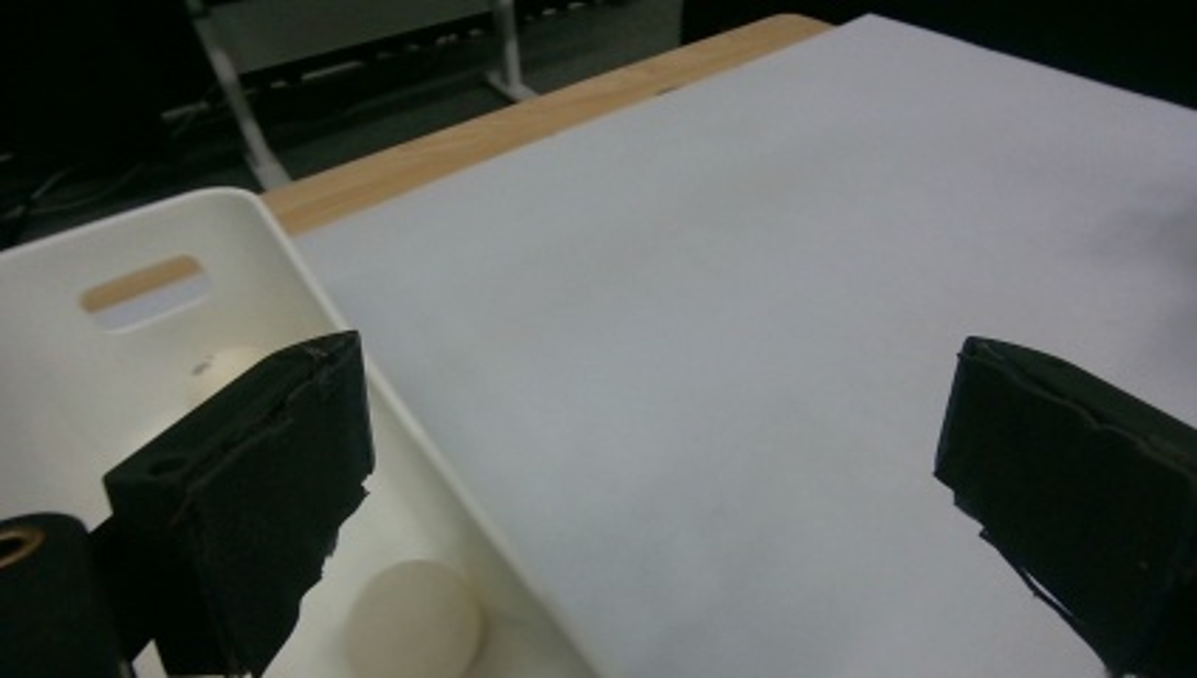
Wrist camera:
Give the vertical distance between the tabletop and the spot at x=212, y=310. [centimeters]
4.4

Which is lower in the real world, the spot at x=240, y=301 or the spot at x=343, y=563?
spot at x=343, y=563

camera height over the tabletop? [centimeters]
21.8

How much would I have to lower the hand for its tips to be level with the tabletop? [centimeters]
13.3

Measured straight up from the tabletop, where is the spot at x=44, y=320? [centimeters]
6.6

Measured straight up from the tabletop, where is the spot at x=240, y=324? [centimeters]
3.5

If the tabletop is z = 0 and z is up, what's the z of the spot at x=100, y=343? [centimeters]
4.9

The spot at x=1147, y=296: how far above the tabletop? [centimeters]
0.0

